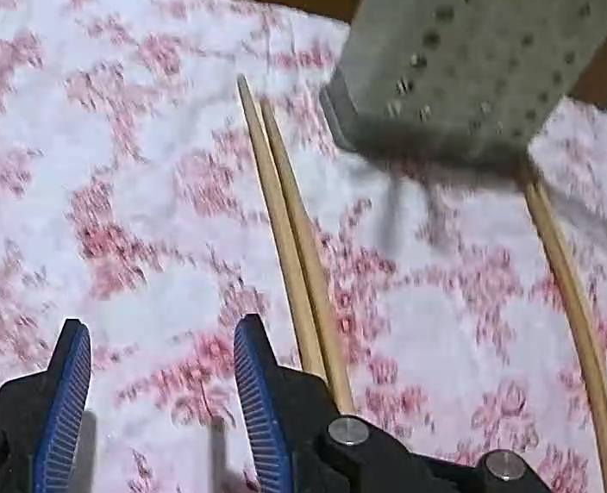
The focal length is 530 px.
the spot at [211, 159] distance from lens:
0.239 m
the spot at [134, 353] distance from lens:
0.169 m
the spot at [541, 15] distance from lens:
0.227 m
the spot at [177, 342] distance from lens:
0.177 m
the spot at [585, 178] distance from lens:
0.370 m
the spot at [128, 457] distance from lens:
0.147 m
